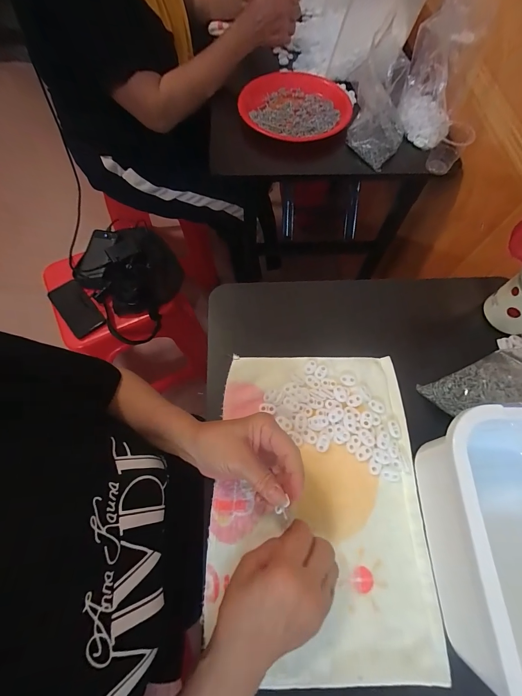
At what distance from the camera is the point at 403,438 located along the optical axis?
38.4 cm

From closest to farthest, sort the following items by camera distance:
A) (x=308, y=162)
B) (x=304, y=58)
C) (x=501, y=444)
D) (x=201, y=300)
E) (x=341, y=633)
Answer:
(x=341, y=633), (x=501, y=444), (x=308, y=162), (x=304, y=58), (x=201, y=300)

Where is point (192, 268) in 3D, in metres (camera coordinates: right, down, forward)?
(-0.315, -0.363, 1.382)

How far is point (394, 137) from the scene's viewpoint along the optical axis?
0.615 m

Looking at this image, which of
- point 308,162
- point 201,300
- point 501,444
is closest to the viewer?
point 501,444

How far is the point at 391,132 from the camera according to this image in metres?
0.612

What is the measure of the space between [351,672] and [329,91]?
985 millimetres

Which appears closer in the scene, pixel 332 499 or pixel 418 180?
pixel 332 499

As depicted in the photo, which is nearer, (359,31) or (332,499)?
(332,499)

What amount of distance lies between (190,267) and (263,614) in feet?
4.314

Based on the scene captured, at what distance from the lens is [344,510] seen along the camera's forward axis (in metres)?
0.351

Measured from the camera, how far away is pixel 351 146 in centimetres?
61.8

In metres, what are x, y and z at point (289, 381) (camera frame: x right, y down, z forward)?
(0.037, 0.045, 0.404)

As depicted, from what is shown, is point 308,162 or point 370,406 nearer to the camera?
point 370,406

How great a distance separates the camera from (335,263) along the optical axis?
0.863 m

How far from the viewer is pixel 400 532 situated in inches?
13.49

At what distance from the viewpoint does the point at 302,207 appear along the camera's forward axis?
716 mm

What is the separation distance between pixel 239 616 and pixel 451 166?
2.541ft

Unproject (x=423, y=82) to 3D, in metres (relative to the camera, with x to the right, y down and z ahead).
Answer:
(0.321, -0.526, 0.599)

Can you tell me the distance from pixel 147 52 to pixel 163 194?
39.5cm

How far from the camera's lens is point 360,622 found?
309mm

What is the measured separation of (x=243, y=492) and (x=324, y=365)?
19.1 cm

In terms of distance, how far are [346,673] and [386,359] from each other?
0.338m
